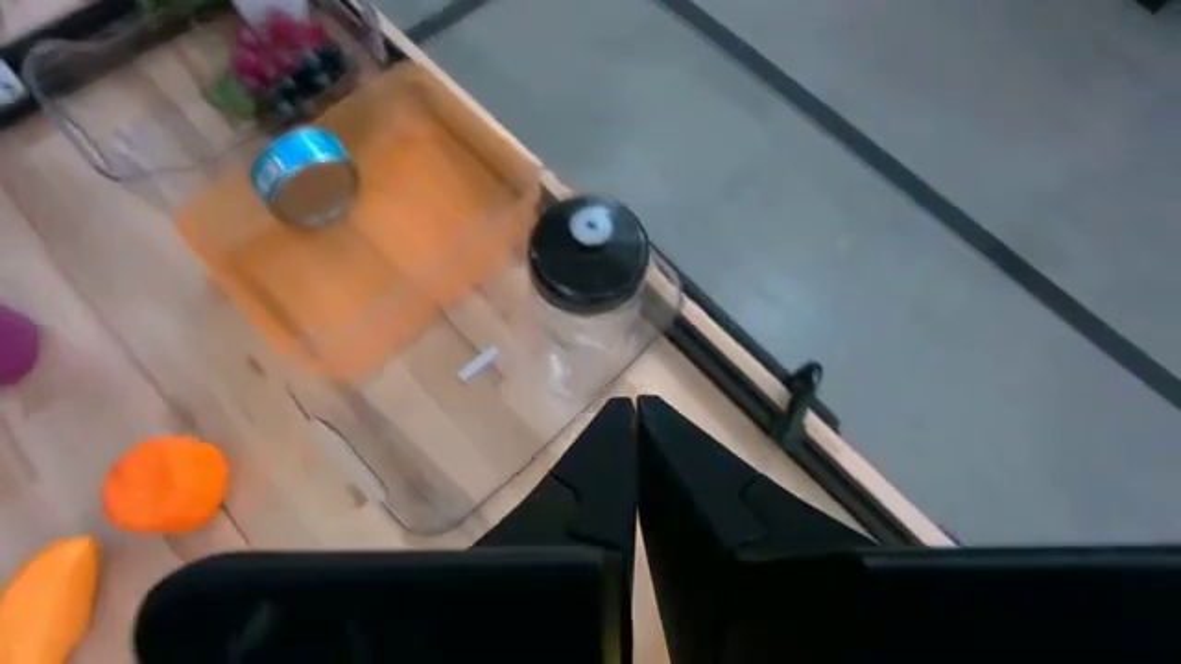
In reality, the blue tin is 7.8 centimeters wide.
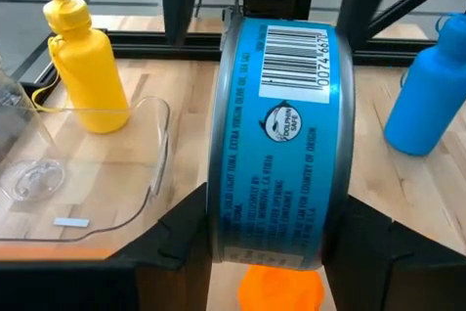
In reality, the can is 3.4 centimeters wide.
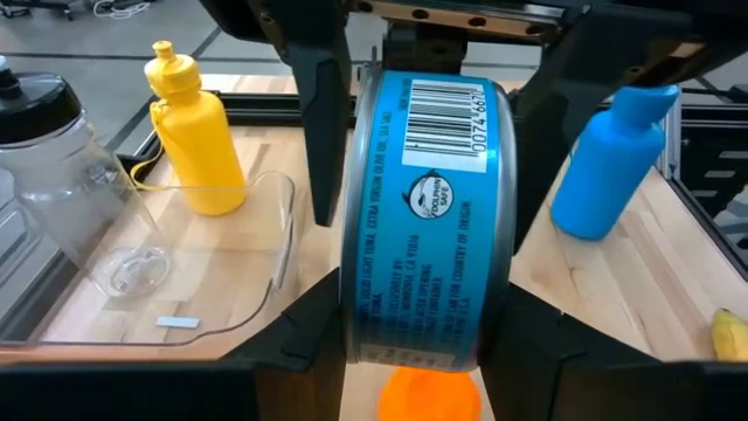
In reality, the yellow bottle is 7.0 centimeters wide.
